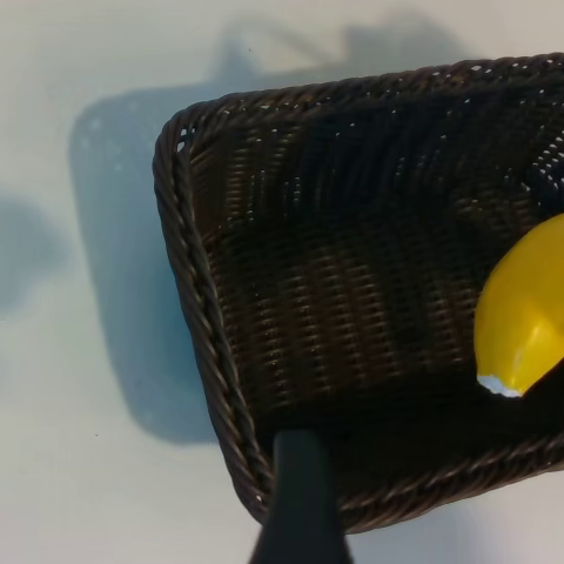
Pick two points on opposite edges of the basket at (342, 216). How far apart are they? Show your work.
Real size ≈ 19.9 cm
Edges: (353, 78), (415, 516)
Apparent size = √((415 - 353)² + (516 - 78)²) = 442 px
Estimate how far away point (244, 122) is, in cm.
28.4
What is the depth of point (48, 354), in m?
0.322
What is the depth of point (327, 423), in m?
0.333
